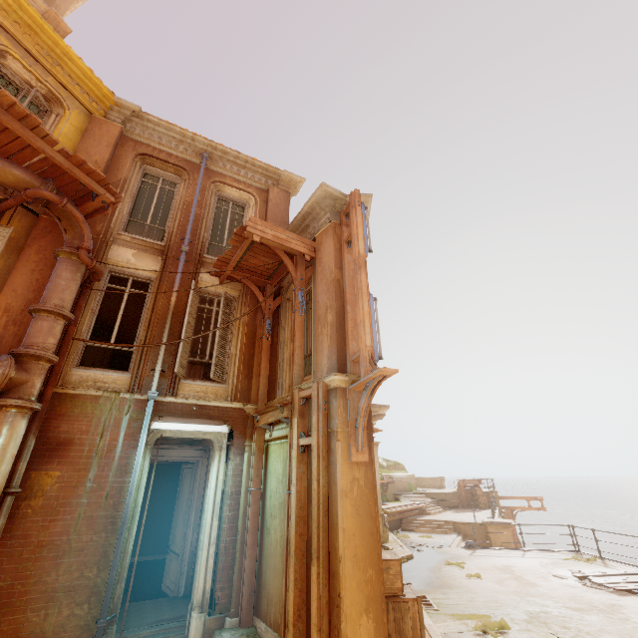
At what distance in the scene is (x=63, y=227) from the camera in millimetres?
7043

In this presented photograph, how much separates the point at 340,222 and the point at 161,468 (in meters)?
12.5

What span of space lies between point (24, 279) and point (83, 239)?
1533 millimetres

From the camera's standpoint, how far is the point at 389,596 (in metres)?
5.70

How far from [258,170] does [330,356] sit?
8.26 m

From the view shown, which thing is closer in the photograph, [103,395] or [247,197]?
[103,395]

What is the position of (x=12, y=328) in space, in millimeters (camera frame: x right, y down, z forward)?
(-6175, 191, 6426)

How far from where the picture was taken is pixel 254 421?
7934 millimetres

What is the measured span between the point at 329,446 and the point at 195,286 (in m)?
5.77

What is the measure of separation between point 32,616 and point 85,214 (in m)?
7.73

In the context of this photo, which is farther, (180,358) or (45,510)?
(180,358)

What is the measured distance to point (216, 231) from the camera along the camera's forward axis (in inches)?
411

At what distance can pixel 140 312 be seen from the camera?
39.0 ft

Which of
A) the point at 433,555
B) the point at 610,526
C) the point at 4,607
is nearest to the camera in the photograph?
the point at 4,607

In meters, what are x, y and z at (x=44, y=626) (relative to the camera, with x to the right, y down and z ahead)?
(-4.47, 5.00, 5.19)

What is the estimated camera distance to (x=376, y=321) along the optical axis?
19.4ft

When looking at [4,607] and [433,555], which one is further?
[433,555]

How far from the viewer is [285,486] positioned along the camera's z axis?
6.59 meters

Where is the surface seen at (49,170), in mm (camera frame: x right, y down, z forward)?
(-5762, -3163, 6816)

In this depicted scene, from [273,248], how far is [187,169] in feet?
16.6

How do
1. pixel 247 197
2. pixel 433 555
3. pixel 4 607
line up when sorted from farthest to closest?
pixel 433 555 → pixel 247 197 → pixel 4 607

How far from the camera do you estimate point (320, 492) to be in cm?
509

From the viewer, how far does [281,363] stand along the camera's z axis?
866 cm
